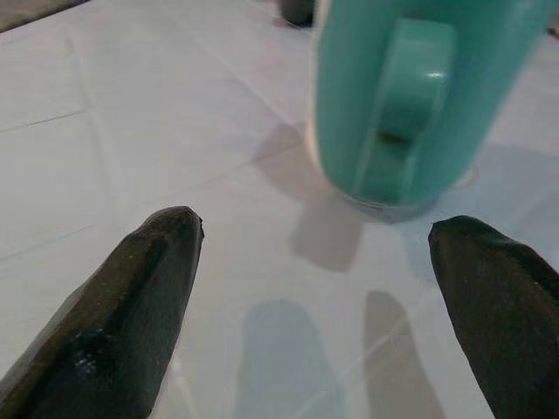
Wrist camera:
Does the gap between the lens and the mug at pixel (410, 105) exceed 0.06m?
yep
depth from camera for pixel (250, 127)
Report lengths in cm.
approximately 21.3cm
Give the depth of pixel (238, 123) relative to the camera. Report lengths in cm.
approximately 21.5cm
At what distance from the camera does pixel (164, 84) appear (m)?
approximately 0.250m
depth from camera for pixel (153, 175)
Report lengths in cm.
approximately 17.5cm
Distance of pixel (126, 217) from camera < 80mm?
nope
